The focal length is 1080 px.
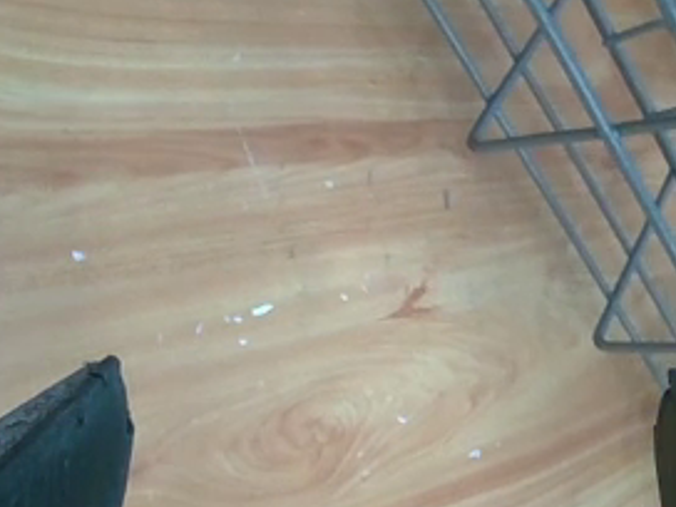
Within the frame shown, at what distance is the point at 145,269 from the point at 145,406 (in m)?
0.041

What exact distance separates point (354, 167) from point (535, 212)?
0.375 ft

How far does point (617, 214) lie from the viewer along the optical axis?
51.7 centimetres

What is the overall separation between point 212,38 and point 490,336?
17.4 cm

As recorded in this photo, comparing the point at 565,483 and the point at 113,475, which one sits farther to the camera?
the point at 565,483

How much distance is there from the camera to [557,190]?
1.594 ft

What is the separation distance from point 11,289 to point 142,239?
45 millimetres

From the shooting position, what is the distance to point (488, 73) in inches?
17.87

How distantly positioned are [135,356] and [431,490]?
144 mm

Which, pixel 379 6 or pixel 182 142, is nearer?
pixel 182 142

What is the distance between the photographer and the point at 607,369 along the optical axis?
1.655 ft

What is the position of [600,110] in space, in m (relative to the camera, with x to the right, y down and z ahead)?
(0.101, -0.055, 0.408)

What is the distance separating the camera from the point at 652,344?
49.4cm

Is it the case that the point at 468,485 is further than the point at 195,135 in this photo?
Yes

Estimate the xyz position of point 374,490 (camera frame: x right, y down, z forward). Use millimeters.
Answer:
(14, 87, 391)

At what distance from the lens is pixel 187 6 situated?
1.131 feet

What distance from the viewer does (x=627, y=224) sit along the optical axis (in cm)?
52.1

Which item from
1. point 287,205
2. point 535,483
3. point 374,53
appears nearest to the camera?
point 287,205

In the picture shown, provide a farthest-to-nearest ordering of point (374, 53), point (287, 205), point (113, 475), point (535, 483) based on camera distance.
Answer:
point (535, 483)
point (374, 53)
point (287, 205)
point (113, 475)

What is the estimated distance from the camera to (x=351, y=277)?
0.389 m

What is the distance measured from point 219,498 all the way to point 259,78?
5.46 inches

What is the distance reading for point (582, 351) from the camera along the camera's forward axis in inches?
19.35

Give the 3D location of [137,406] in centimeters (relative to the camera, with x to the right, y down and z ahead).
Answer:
(-5.9, 4.6, 32.4)
